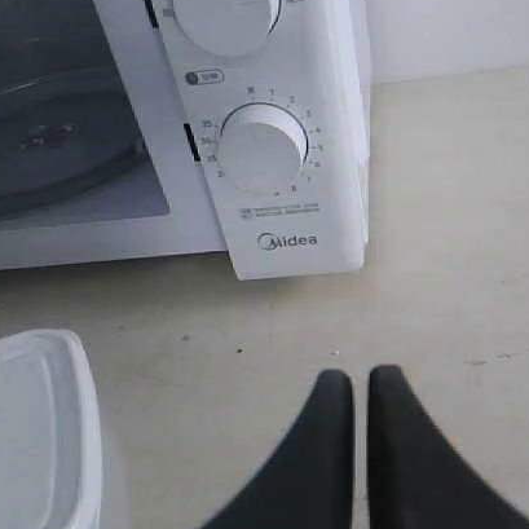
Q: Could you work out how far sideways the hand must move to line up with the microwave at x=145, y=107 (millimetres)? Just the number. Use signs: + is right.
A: -118
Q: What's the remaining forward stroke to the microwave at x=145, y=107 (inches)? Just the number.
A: 10.4
